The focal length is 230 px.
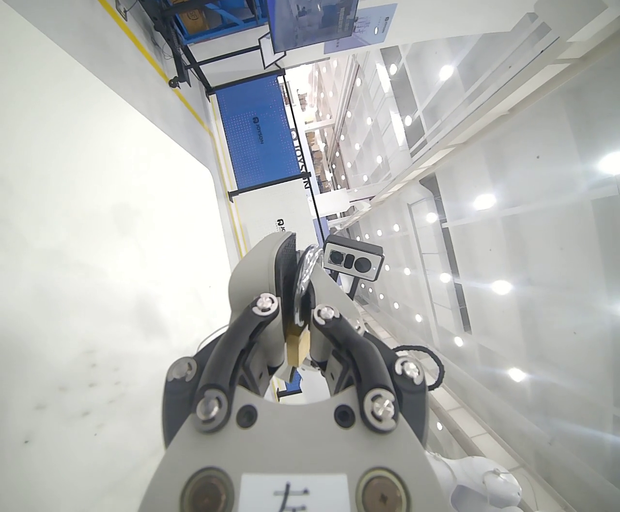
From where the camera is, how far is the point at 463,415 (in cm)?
610.6

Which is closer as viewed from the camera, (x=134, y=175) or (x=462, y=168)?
(x=134, y=175)

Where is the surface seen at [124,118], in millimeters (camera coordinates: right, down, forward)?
(-251, -196, 312)

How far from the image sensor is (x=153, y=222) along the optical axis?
1.143 feet

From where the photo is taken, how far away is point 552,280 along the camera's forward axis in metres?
4.067

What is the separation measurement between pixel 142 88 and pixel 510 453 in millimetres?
9696

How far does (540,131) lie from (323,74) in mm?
6919

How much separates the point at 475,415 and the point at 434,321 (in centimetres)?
275.6

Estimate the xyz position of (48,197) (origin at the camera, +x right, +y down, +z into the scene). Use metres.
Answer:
(-0.231, -0.053, 0.194)

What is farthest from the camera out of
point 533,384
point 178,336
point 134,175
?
point 533,384

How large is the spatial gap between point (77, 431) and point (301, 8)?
2622mm

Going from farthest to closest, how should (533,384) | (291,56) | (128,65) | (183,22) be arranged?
(533,384) > (291,56) > (183,22) > (128,65)

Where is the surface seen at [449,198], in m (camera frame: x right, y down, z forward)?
(3.972, -1.550, 6.074)

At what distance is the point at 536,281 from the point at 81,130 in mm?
6531

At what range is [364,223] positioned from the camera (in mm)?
9555

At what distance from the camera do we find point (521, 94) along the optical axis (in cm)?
359.1

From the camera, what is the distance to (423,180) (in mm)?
6791

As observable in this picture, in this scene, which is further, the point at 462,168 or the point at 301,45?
the point at 462,168

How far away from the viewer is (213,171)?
2611 mm

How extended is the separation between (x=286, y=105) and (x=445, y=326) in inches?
282.58

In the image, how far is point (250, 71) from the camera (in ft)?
8.942

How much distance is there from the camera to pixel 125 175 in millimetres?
302
